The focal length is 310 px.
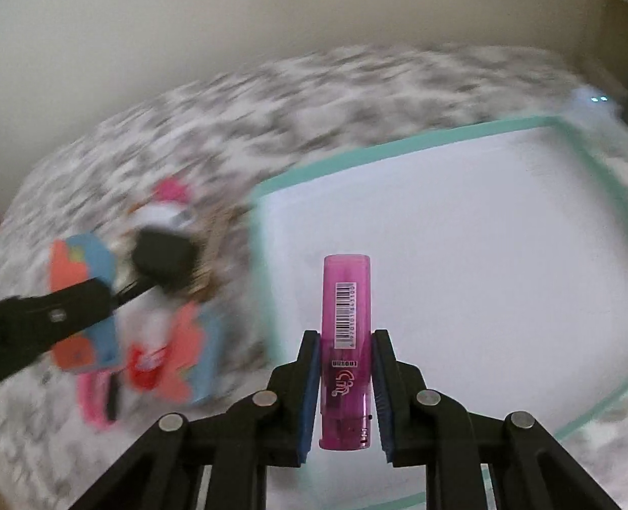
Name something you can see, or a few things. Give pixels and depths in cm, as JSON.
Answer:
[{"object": "pink lighter", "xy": [347, 347], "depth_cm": 11.3}, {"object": "teal-rimmed box", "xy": [584, 155], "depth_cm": 18.7}]

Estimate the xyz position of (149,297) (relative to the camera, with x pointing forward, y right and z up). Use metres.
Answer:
(0.207, -0.123, -0.031)

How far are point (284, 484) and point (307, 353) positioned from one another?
11.9cm

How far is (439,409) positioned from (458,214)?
0.177 meters

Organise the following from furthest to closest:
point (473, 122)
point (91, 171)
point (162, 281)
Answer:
point (91, 171)
point (473, 122)
point (162, 281)

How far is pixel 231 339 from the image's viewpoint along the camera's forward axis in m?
0.211

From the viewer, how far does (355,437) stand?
10.0 cm

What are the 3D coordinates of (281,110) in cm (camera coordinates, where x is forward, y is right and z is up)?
(33.3, -4.0, 16.7)

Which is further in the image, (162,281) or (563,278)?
(162,281)

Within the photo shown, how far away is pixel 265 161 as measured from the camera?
0.292 metres

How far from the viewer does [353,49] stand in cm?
39.1

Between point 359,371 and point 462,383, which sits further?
point 462,383

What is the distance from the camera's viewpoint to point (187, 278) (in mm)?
225

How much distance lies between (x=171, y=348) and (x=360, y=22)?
1.655 ft

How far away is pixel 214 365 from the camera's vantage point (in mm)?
190

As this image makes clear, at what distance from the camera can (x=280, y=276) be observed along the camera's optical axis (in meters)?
0.223

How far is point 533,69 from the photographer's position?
30.1 centimetres

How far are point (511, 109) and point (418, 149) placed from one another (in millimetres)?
152
